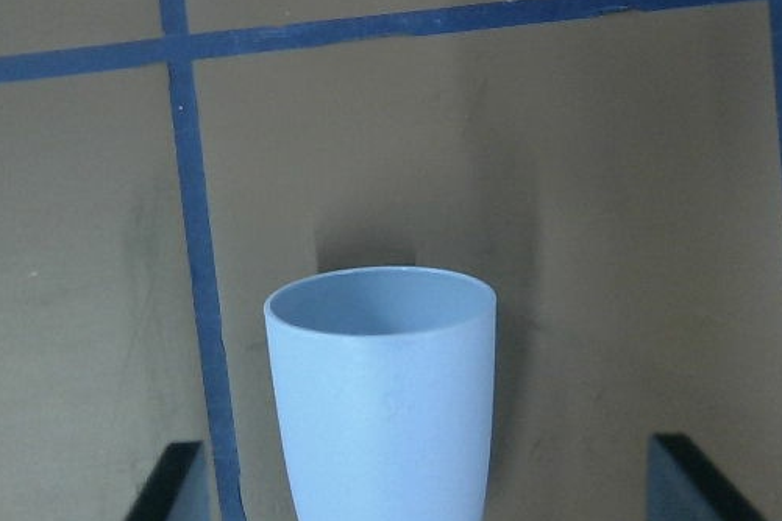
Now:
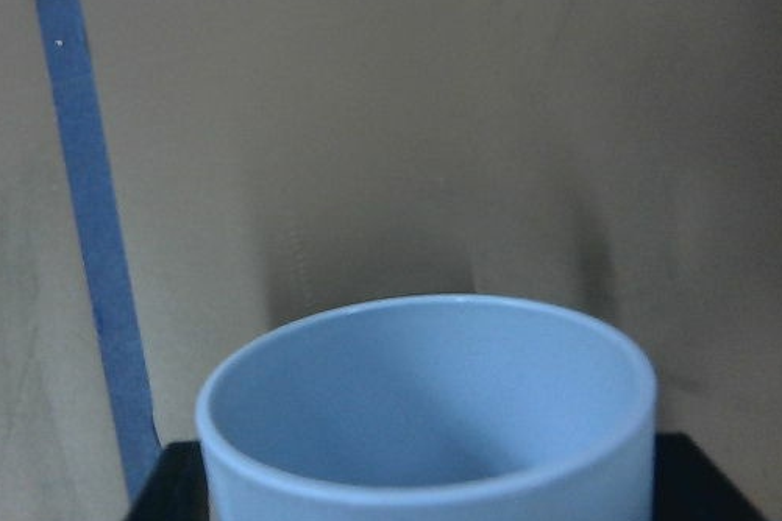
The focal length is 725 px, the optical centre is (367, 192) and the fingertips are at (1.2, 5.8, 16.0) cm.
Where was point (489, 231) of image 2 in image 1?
[426, 231]
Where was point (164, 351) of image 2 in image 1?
[231, 294]
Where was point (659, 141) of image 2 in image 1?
[526, 182]
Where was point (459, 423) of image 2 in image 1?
[401, 327]
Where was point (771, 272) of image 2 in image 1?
[590, 260]
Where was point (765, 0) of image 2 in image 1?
[590, 103]
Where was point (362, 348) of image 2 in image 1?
[351, 296]
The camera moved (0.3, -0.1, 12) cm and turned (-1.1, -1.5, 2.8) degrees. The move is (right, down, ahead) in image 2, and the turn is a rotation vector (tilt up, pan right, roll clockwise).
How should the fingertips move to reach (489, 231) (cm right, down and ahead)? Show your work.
In image 1: (426, 231)
Lens distortion: small
Without the rotation = (426, 231) rotated by (1.1, 1.5, -2.8) degrees = (447, 214)
Shift in x = 447 - 489 = -42 px
Pixels from centre = 447 - 367 = 80 px
Depth = (focal length * move right - pixels from centre * move ahead) / shift = (725 * 0.3 - 80 * 12) / (-42) = (217.5 - 960) / (-42) = -742.5 / (-42) = 17.7 cm
Right of the camera = (x - centre x) * depth / focal length = (489 - 367) * 17.7 / 725 = 3.0 cm
Down from the camera = (y - centre y) * depth / focal length = (231 - 192) * 17.7 / 725 = 1.0 cm
Offset = (right, down, depth) - fingertips = (3.0, 1.0, 17.7) - (1.2, 5.8, 16.0) = (1.8, -4.8, 1.7) cm
Would the fingertips close on that exact spot? no
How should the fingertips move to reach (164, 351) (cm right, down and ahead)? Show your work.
In image 1: (231, 294)
Lens distortion: small
Without the rotation = (231, 294) rotated by (1.1, 1.5, -2.8) degrees = (256, 285)
Shift in x = 256 - 164 = 92 px
Pixels from centre = 256 - 367 = -111 px
Depth = (focal length * move right - pixels from centre * move ahead) / shift = (725 * 0.3 - (-111) * 12) / 92 = (217.5 - (-1332)) / 92 = 1549.5 / 92 = 16.8 cm
Right of the camera = (x - centre x) * depth / focal length = (164 - 367) * 16.8 / 725 = -4.7 cm
Down from the camera = (y - centre y) * depth / focal length = (351 - 192) * 16.8 / 725 = 3.7 cm
Offset = (right, down, depth) - fingertips = (-4.7, 3.7, 16.8) - (1.2, 5.8, 16.0) = (-5.9, -2.1, 0.8) cm
Would the fingertips close on that exact spot? no
